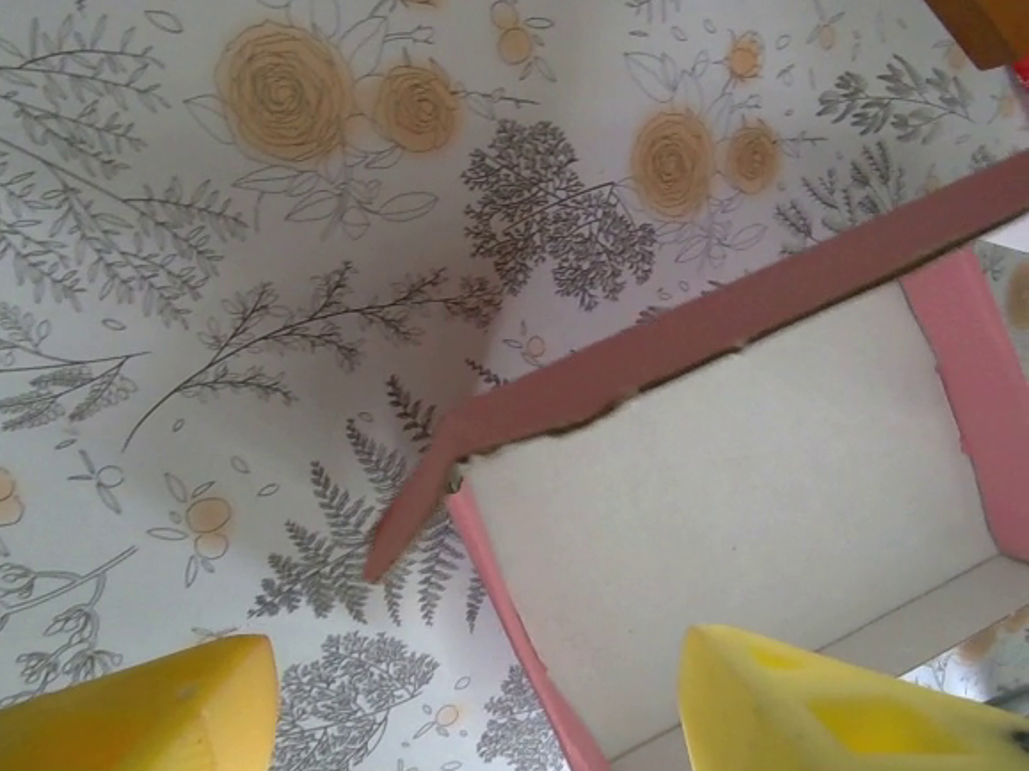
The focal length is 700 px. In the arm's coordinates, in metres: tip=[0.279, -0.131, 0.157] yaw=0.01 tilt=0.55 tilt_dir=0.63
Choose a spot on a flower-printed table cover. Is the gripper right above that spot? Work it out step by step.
Flower-printed table cover: pixel (224, 231)
Spot straight below the gripper: (278, 465)
Gap right in the picture ≈ -0.011 m
Gap up in the picture ≈ 0.072 m
Picture right, in the arm's axes = (cos(yaw), sin(yaw)) = (cos(0.01), sin(0.01)) = (1.000, 0.010)
Picture up, in the arm's axes = (-sin(yaw), cos(yaw)) = (-0.010, 1.000)
Move = gap right * picture right + gap up * picture up = -0.011 * (1.000, 0.010) + 0.072 * (-0.010, 1.000) = (-0.012, 0.072) m
New position = tip + move = (0.279, -0.131) + (-0.012, 0.072) = (0.267, -0.059) m
Length of the move = sqrt((-0.012)^2 + 0.072^2) = 0.073 m
Lined up (within 0.02 m)? 0.073 >= 0.02, so no
